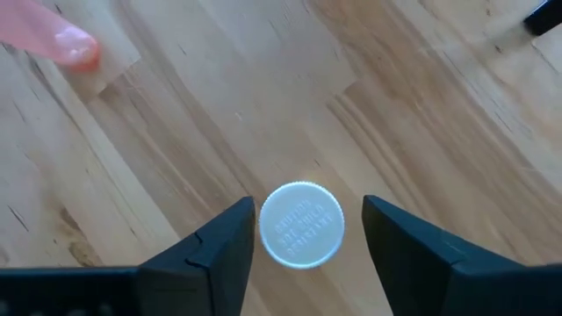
sideways move needed to align with the bottle located at (x=303, y=223), in centimeters?
=> Left: 0.5 centimetres
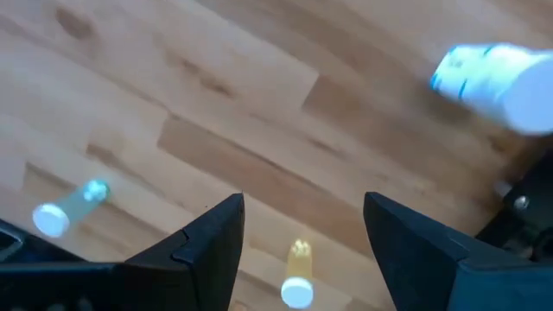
sideways move needed to align with the larger white bottle located at (x=497, y=79)?
a) right: 10.2 centimetres
b) left: 10.2 centimetres
=> a)
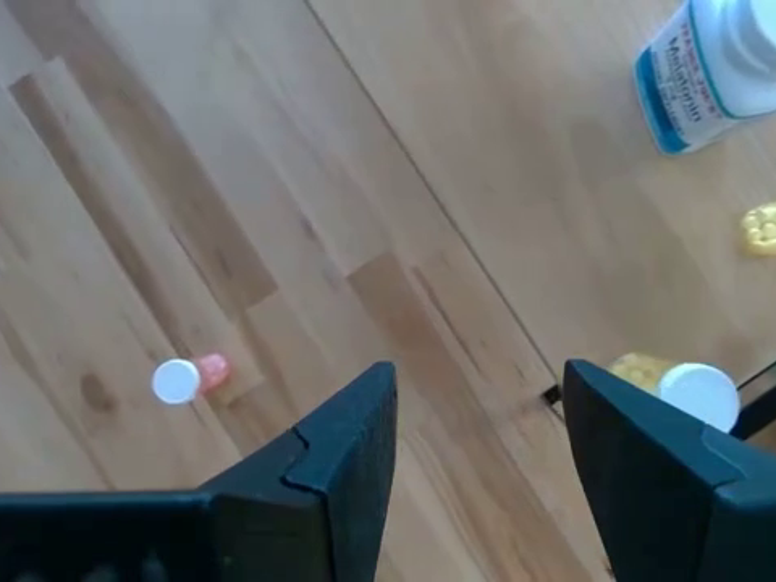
sideways move needed to align with the large white bottle located at (x=736, y=59)?
a) right: 8.5 centimetres
b) left: 8.5 centimetres
=> a)
